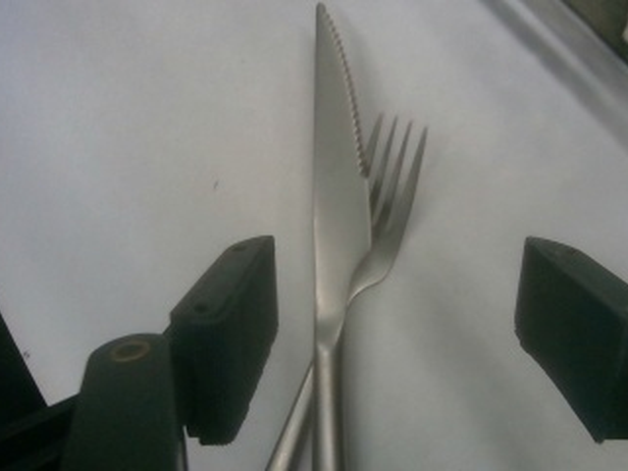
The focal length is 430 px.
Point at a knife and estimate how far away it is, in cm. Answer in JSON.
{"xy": [340, 187], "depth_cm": 15.1}
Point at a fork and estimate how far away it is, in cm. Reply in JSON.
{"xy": [391, 193], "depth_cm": 16.6}
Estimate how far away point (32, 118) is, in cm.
19.0
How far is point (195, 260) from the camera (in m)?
0.170
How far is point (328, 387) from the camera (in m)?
0.145
